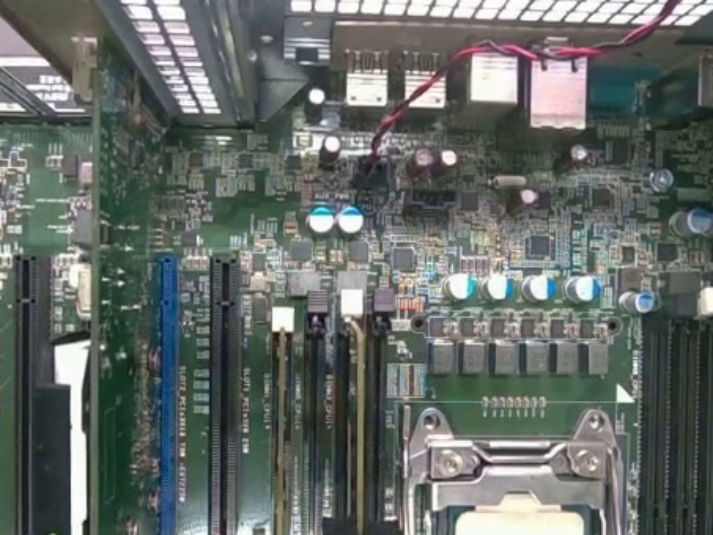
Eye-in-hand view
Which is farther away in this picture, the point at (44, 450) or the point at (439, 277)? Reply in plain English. Ranking the point at (44, 450) and the point at (439, 277) by depth, the farther comes out as the point at (439, 277).
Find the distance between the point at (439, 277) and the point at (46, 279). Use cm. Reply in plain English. A string stretched from the point at (439, 277) to the point at (46, 279) would measure 13 cm.
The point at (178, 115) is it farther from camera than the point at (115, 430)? Yes.
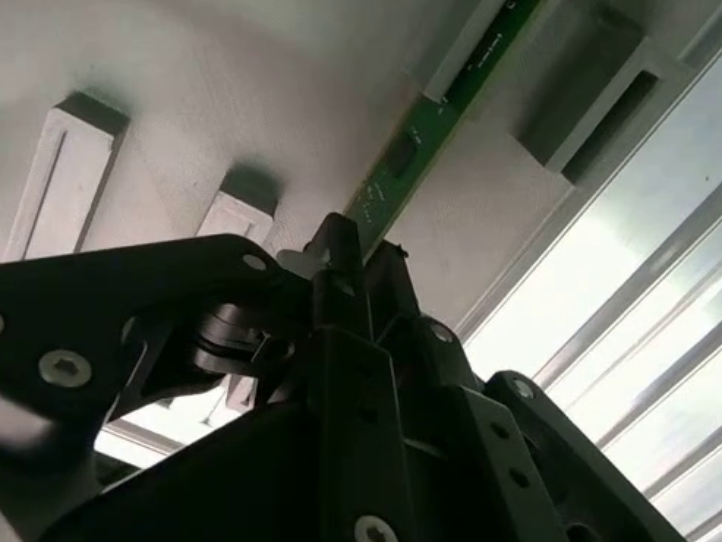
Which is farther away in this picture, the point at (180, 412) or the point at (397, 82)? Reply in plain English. Ranking the point at (180, 412) and the point at (397, 82) by depth, the farther comes out as the point at (180, 412).
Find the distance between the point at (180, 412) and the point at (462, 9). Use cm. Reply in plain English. A string stretched from the point at (180, 412) to the point at (462, 9) would measure 17 cm.
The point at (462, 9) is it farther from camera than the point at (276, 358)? Yes.
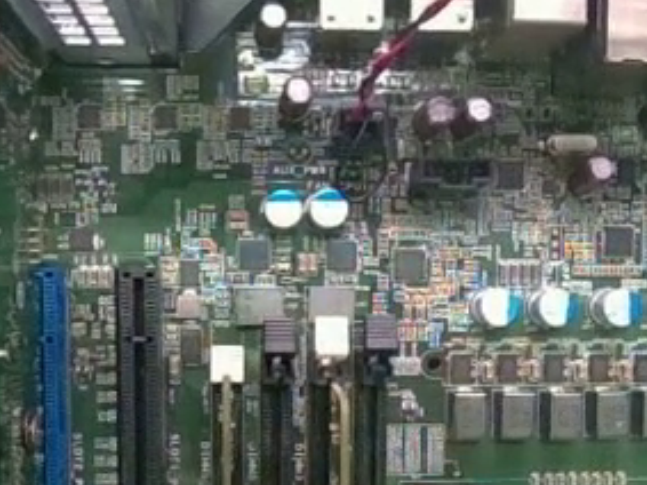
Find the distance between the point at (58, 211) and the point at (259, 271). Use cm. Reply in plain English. A string stretched from the point at (58, 211) to the point at (259, 271) would measure 4 cm.
